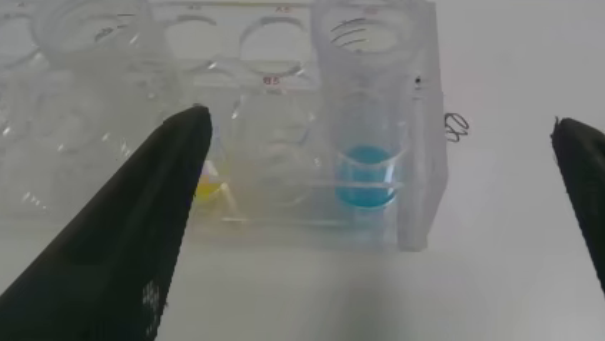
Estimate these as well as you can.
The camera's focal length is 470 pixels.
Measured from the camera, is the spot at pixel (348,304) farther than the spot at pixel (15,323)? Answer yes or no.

Yes

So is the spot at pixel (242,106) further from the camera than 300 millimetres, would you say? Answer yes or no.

No

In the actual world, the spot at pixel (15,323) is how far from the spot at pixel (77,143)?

I'd say 183 millimetres.

